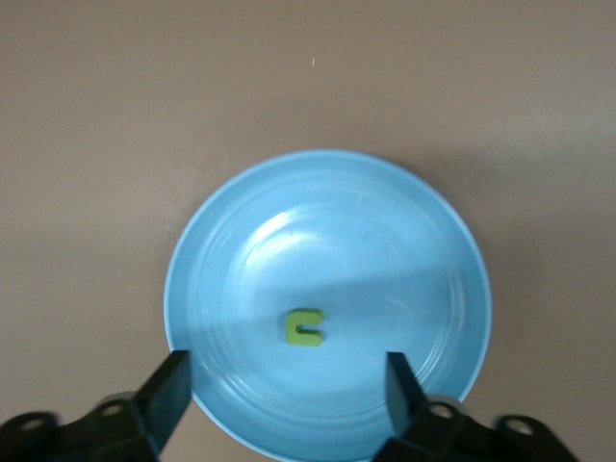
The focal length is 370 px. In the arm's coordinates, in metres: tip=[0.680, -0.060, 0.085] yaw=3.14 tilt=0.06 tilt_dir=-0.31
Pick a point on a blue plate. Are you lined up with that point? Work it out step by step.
Blue plate: pixel (339, 233)
Going straight down, the gripper lands at: (302, 322)
Error right in the picture ≈ 0.025 m
Error up in the picture ≈ 0.057 m
Picture right, in the arm's axes = (cos(yaw), sin(yaw)) = (cos(3.14), sin(3.14)) = (-1.000, 0.002)
Picture up, in the arm's axes = (-sin(yaw), cos(yaw)) = (-0.002, -1.000)
Move = error right * picture right + error up * picture up = 0.025 * (-1.000, 0.002) + 0.057 * (-0.002, -1.000) = (-0.025, -0.057) m
Goal = tip + move = (0.680, -0.060) + (-0.025, -0.057) = (0.655, -0.117) m
Distance to move = sqrt((-0.025)^2 + (-0.057)^2) = 0.062 m
Lined up (within 0.02 m)? 0.062 >= 0.02, so no
